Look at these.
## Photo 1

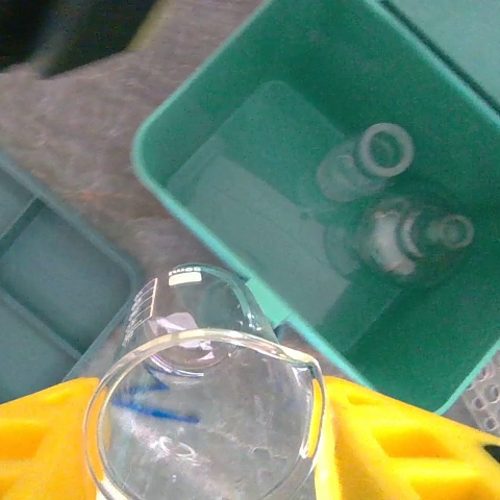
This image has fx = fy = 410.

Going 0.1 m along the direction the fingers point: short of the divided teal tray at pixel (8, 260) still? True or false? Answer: true
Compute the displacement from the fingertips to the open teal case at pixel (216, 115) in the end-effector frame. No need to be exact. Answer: right 0.00 m / up 0.03 m / forward 0.24 m
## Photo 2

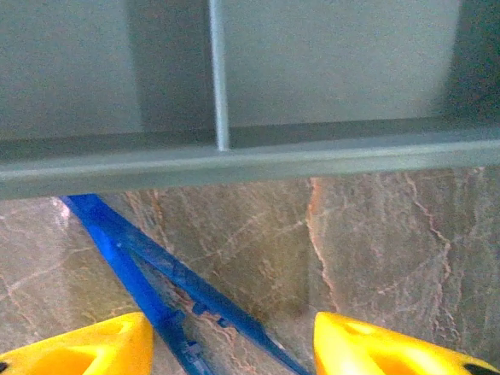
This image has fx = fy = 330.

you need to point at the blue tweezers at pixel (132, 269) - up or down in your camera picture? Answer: up
